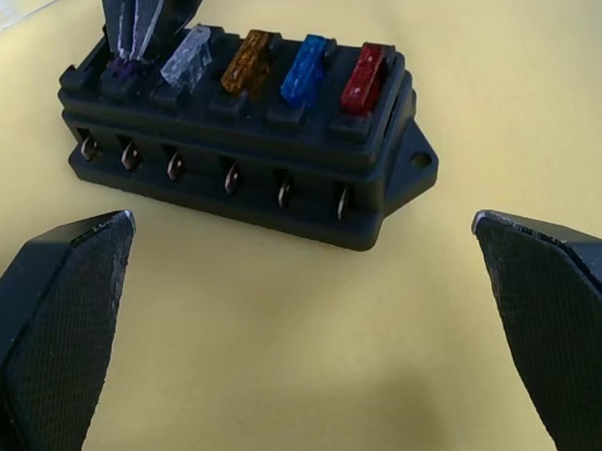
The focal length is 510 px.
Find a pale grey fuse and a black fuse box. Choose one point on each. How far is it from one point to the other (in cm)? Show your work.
Pale grey fuse: at (183, 71), depth ~ 13.3 cm
Black fuse box: at (318, 173), depth ~ 12.5 cm
Offset in the image plane ~ 4.3 cm
Depth offset = 13.3 - 12.5 = 0.8 cm
Straight-line distance = sqrt(offset in the image plane**2 + depth offset**2) = sqrt(4.3**2 + 0.8**2) = 4.4 cm
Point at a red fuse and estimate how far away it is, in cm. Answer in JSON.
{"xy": [357, 100], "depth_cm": 12.1}
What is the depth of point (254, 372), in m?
0.12
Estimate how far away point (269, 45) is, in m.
0.14
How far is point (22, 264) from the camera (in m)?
0.07
